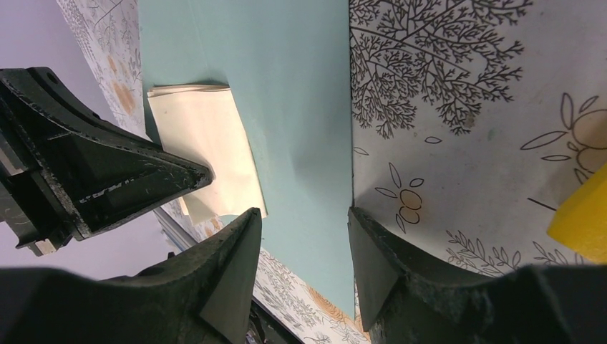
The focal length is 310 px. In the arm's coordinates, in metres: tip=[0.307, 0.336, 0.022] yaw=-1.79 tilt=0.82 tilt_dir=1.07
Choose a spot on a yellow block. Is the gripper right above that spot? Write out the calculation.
Yellow block: at (578, 226)
Where the gripper would land: (329, 196)
Error right in the picture ≈ 0.087 m
Error up in the picture ≈ 0.053 m, after correcting for the viewing angle (in raw pixels, the point is below the landing spot)
Picture right, in the arm's axes = (cos(yaw), sin(yaw)) = (cos(-1.79), sin(-1.79)) = (-0.217, -0.976)
Picture up, in the arm's axes = (-sin(yaw), cos(yaw)) = (0.976, -0.217)
Move = error right × picture right + error up × picture up = 0.087 × (-0.217, -0.976) + 0.053 × (0.976, -0.217) = (0.033, -0.096) m
New position = tip + move = (0.307, 0.336) + (0.033, -0.096) = (0.340, 0.240) m
Distance to move = √(0.033² + (-0.096)²) = 0.102 m
Lined up (within 0.02 m)? 0.102 ≥ 0.02, so no
